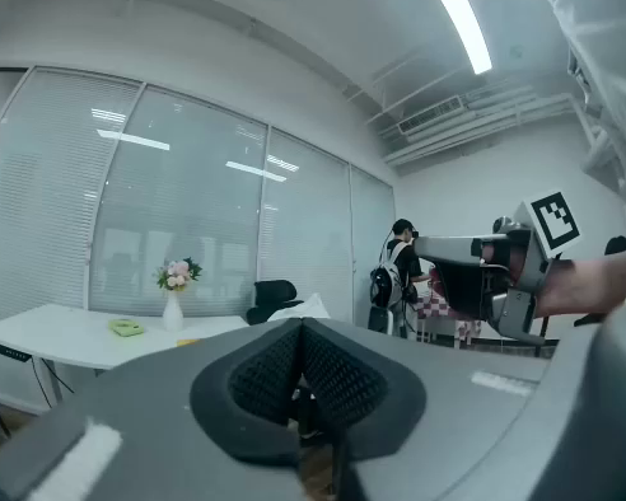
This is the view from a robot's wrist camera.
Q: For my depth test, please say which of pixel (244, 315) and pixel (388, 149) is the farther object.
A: pixel (388, 149)
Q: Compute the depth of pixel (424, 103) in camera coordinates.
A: ~2.21 meters
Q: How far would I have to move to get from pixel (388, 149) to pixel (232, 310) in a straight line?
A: ~3.33 meters
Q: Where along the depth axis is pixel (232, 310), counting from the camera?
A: ~1.24 meters
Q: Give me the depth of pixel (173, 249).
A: ~1.01 meters
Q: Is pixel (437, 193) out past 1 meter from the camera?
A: yep
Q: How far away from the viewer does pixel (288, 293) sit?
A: ~1.38 meters
